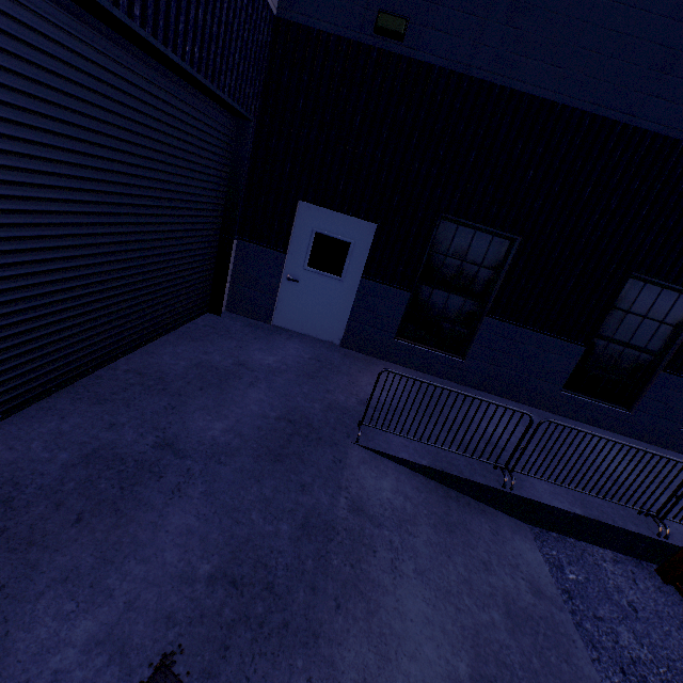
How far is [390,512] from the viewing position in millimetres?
3518

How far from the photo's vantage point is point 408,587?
2863 mm

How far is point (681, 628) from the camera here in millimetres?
3604

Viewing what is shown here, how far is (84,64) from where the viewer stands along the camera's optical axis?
112 inches

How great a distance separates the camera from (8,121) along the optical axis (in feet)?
7.98

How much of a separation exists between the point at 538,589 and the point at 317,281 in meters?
5.56

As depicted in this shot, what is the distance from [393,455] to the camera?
4.27m

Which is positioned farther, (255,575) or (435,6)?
(435,6)

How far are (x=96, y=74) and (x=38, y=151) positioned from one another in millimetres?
904

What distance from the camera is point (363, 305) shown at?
6.75 m

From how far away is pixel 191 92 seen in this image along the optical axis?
438 centimetres

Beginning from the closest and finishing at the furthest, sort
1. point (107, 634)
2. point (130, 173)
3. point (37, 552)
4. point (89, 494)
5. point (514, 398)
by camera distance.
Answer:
point (107, 634) → point (37, 552) → point (89, 494) → point (130, 173) → point (514, 398)

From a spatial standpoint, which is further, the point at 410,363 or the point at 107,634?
the point at 410,363

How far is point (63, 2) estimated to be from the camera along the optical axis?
2639 mm

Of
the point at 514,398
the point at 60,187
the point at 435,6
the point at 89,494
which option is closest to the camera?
the point at 89,494

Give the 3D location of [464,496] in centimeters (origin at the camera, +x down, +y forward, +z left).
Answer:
(196, 432, -156)

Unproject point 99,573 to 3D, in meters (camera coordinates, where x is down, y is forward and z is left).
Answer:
(1.52, 2.24, 1.58)

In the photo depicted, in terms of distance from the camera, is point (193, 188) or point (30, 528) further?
point (193, 188)

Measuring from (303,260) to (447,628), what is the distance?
5749 mm

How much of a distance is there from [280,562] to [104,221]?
3.68 meters

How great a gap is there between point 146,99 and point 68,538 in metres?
4.12

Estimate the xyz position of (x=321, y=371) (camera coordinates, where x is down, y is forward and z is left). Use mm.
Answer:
(517, 5809, 336)

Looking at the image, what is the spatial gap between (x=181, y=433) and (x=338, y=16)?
6.44 m
